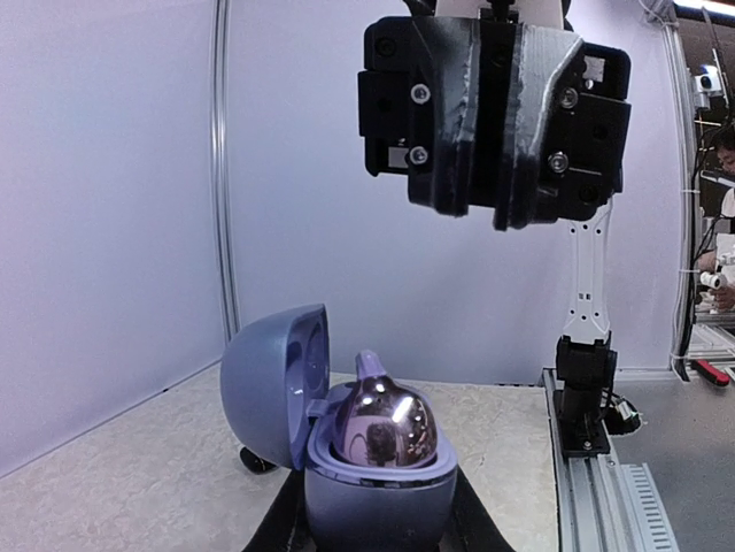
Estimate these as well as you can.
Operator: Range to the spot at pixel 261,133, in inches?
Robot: 34.7
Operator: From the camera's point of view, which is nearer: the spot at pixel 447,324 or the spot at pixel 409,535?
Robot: spot at pixel 409,535
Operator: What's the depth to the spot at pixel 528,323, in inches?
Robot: 30.0
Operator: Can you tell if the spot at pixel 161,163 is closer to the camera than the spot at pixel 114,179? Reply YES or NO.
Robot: NO
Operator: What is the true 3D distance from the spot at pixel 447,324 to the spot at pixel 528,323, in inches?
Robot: 6.6
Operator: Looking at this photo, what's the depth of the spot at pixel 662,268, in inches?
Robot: 25.7
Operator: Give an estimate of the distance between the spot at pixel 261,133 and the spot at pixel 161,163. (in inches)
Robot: 9.6
